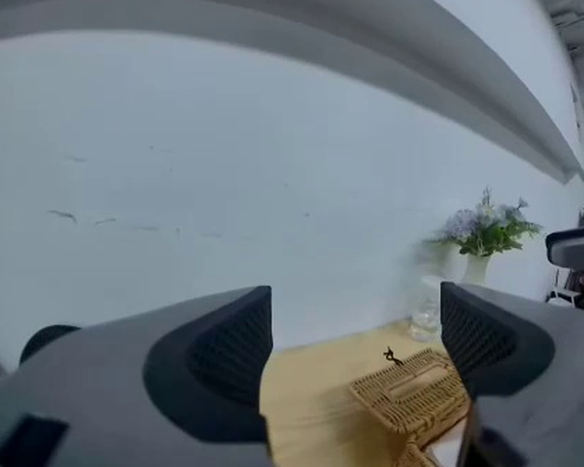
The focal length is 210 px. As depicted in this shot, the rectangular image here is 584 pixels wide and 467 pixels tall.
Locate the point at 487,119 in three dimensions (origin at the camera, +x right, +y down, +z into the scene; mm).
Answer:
(679, -386, 458)

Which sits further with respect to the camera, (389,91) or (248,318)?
(389,91)

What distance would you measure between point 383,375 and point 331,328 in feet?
0.597

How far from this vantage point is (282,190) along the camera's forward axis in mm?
379

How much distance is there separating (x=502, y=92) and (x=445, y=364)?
0.819 m

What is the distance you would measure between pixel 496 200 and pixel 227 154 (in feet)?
2.876

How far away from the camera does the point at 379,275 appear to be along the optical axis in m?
0.461

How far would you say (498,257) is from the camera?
59.8 cm

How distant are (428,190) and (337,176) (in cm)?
26.1

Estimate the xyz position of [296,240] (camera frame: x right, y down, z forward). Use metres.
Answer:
(0.007, 0.013, 0.403)

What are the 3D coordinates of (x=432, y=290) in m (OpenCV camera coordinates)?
(0.286, 0.136, 0.384)

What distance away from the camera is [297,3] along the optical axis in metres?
0.294

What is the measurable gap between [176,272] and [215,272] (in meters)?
0.068

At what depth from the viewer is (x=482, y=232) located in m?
0.321

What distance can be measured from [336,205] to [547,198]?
1488 millimetres

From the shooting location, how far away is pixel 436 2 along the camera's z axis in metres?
0.182

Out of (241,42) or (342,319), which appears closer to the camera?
(241,42)

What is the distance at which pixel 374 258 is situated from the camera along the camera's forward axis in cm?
44.9

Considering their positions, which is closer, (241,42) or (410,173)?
(241,42)

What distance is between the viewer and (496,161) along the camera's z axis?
19.77 inches

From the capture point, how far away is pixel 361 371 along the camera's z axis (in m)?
0.369
